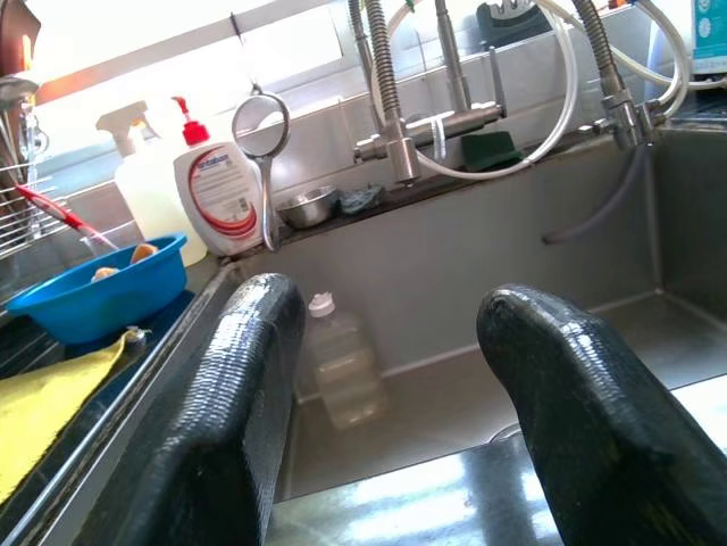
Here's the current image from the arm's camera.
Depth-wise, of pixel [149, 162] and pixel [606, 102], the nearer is pixel [606, 102].
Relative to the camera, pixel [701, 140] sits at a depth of 0.461 meters.
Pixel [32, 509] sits 0.215 meters from the camera.
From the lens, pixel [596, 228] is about 0.572 meters away.
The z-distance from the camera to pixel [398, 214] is 0.556 meters.
